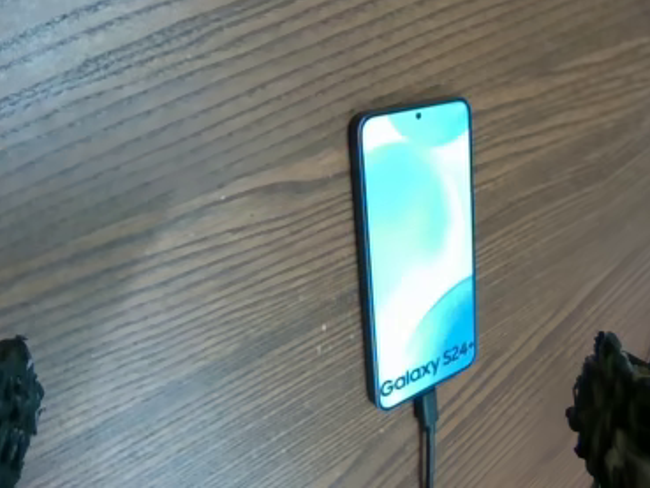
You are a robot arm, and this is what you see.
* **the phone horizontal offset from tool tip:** Right by 5.2 centimetres
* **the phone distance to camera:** 29.6 centimetres
